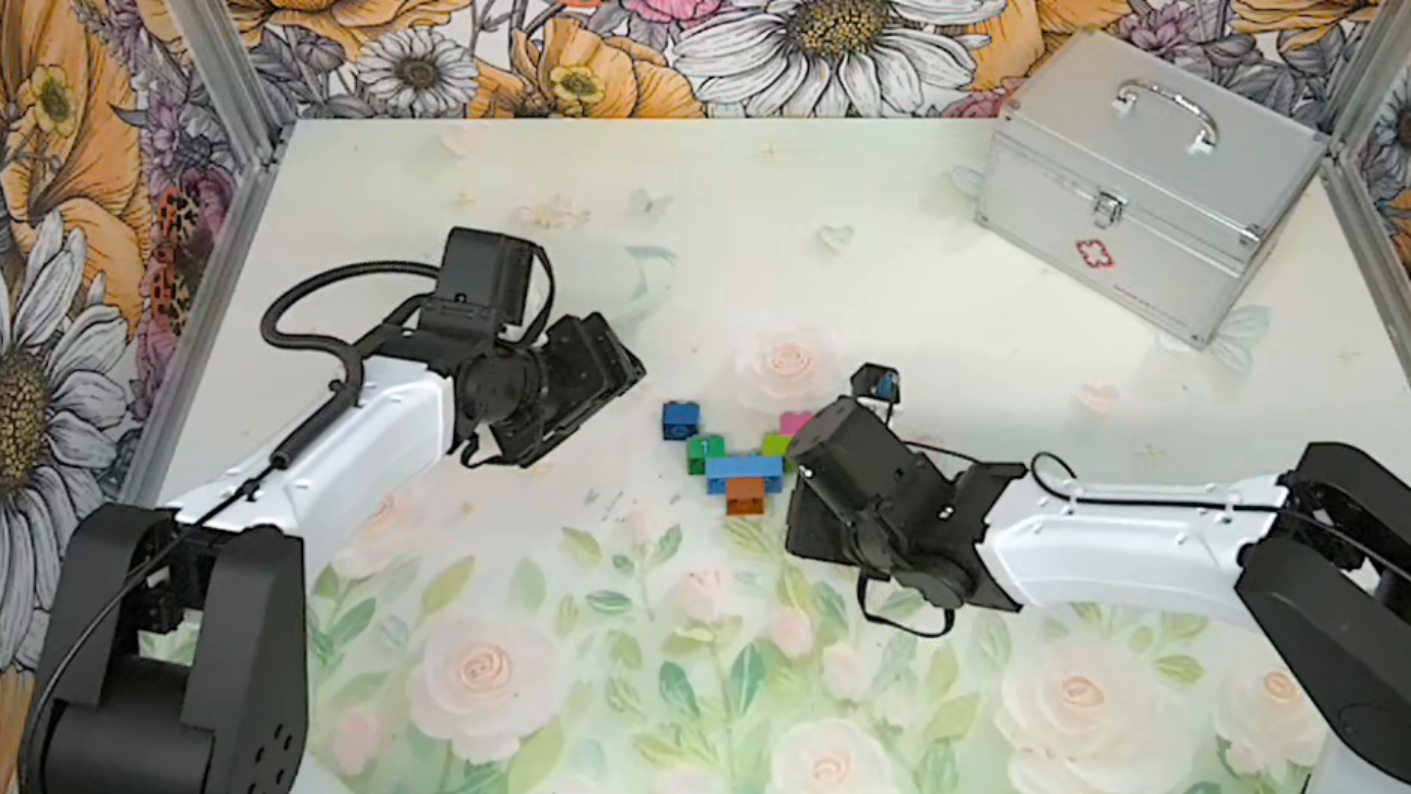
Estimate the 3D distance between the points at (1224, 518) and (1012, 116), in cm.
56.5
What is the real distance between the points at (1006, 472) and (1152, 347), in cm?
45.1
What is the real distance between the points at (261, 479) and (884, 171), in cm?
79.7
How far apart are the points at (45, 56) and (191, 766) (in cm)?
67.0
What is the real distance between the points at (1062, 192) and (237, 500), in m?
0.76
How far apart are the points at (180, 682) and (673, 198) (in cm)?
77.1
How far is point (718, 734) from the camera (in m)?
0.84
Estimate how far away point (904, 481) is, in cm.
72.1
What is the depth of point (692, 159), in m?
1.23
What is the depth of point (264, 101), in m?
1.25
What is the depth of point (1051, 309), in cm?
110.9
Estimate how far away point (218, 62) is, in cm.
117.3
